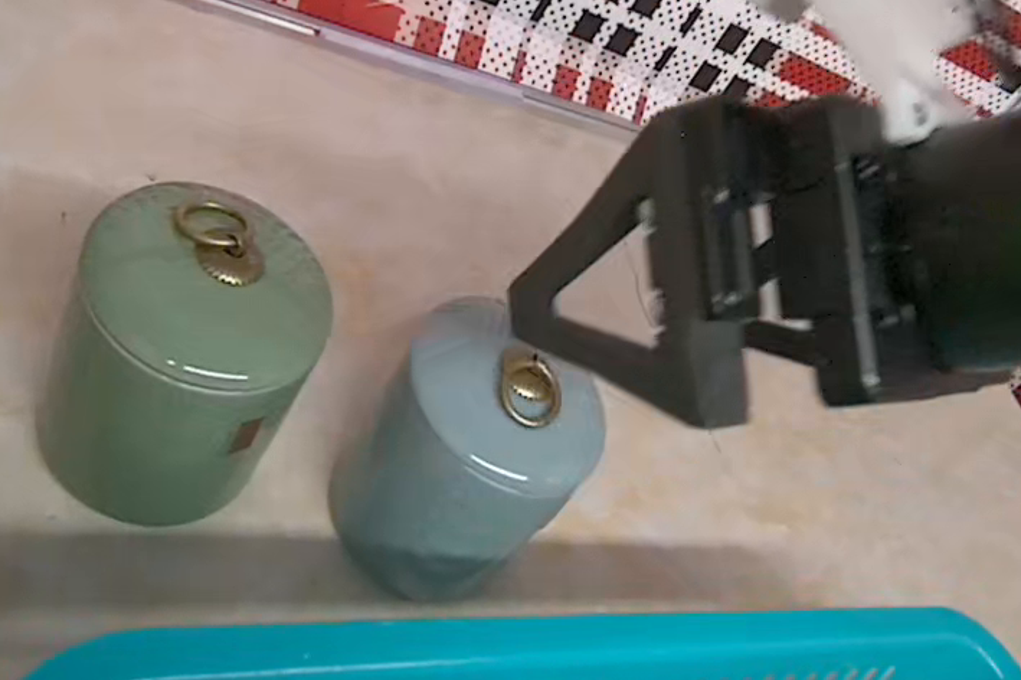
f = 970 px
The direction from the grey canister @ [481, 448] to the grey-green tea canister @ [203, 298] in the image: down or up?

up

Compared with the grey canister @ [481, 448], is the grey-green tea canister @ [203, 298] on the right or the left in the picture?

left

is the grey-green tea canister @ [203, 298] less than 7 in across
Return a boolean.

True

